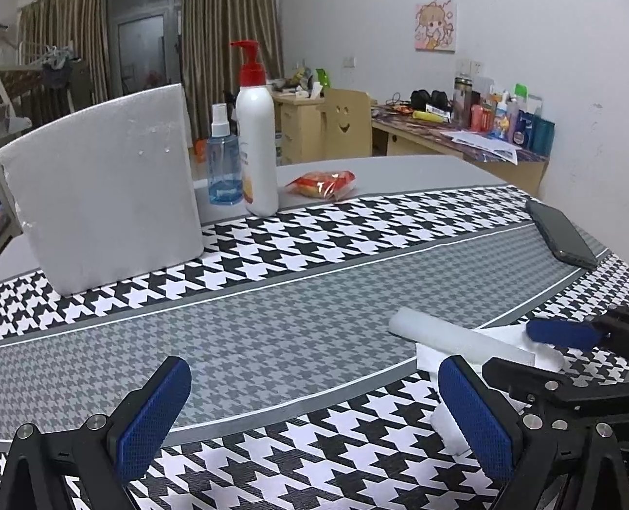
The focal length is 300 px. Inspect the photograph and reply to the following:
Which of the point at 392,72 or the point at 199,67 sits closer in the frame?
the point at 392,72

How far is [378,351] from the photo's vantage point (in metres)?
0.183

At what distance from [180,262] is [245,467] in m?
0.194

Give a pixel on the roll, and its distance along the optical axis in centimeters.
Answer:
(453, 338), 17.7 centimeters

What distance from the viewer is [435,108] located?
108.7 cm

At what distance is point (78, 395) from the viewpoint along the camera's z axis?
13.8 cm

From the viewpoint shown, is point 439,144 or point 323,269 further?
point 439,144

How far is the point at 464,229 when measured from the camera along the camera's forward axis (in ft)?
1.045

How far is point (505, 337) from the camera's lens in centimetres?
17.7

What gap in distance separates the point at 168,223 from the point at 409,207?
0.277 metres

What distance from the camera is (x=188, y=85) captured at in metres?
2.866

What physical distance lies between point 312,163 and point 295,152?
57.86 inches

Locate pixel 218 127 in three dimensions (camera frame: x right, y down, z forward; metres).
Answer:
(-0.113, -0.151, 0.319)

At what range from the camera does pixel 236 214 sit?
0.340m

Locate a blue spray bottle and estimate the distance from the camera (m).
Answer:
[224, 166], 0.339 m

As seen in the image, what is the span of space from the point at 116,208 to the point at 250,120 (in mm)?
153

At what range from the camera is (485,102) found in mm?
974

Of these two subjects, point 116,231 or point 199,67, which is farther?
point 199,67

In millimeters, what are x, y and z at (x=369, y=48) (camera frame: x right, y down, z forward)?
(370, -1406, 1657)
